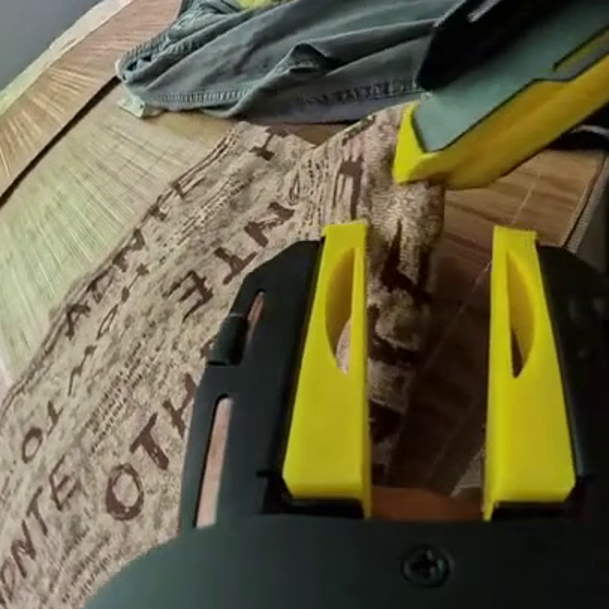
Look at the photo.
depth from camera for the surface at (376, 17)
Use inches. Somewhere near 13.6 in.
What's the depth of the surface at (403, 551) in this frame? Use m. 0.052 m, roughly.
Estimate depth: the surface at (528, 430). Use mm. 66 mm, roughly.
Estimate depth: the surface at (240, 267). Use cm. I'd say 34.8 cm.
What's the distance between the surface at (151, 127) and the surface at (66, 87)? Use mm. About 569 mm, straight-line.
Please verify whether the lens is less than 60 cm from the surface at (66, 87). no
